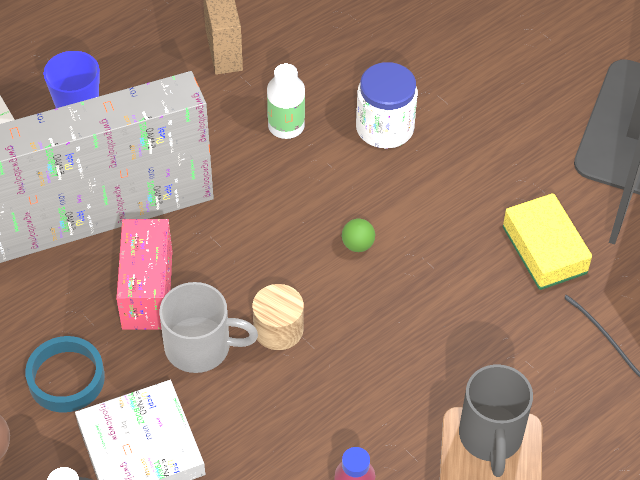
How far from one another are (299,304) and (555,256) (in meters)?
0.33

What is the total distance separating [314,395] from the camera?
1838mm

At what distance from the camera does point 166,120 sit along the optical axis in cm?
184.4

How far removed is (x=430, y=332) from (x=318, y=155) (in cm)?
31.0

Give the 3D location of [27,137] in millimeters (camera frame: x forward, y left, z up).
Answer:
(1812, 346, 121)

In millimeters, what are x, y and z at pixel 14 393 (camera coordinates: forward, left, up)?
(1835, 366, -184)

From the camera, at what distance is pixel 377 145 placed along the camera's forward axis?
204.8 cm

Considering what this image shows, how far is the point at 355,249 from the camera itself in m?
1.94

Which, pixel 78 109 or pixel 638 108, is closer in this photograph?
pixel 78 109

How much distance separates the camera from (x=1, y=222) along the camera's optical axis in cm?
188.0

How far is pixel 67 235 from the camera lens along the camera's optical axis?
6.396 feet

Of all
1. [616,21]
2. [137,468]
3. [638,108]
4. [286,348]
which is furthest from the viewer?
[616,21]

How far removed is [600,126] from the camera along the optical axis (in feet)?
6.79

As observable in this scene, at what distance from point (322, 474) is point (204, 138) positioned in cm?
44.1

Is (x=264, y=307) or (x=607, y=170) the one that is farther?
(x=607, y=170)

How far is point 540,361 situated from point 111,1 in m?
0.82

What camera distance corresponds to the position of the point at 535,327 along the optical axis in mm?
1897
